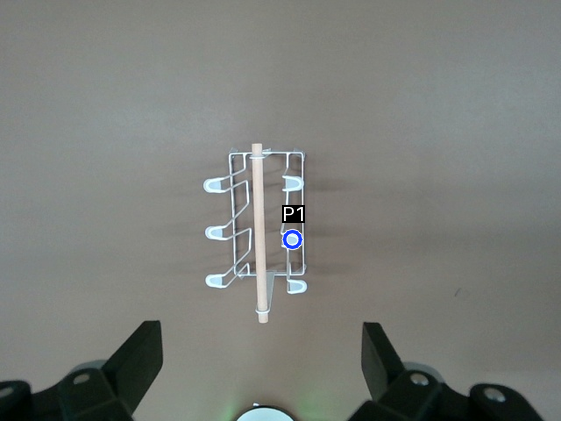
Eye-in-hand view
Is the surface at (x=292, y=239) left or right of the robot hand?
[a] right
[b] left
a
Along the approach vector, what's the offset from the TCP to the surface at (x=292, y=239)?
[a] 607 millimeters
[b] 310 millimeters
b
